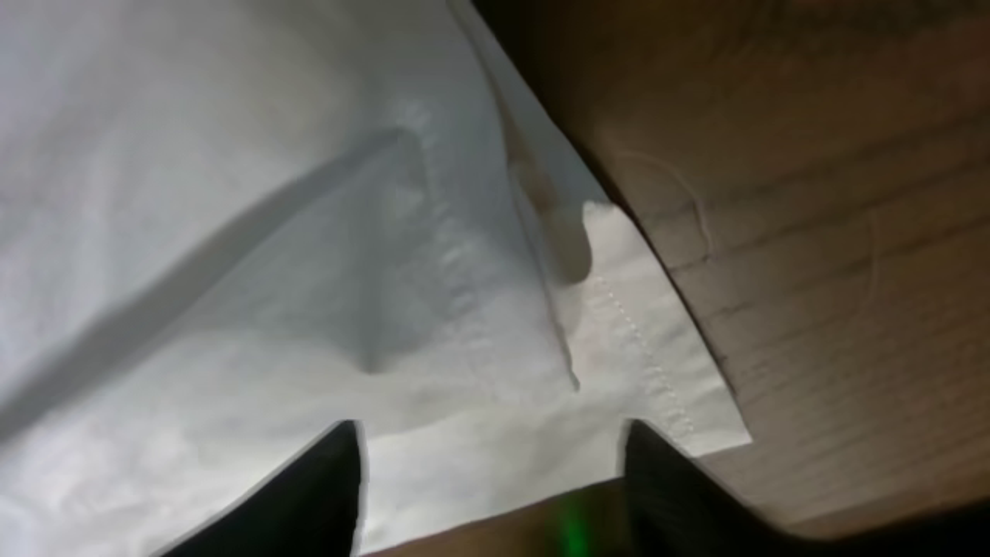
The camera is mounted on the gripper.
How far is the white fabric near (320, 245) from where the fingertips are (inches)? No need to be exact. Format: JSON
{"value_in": 3}
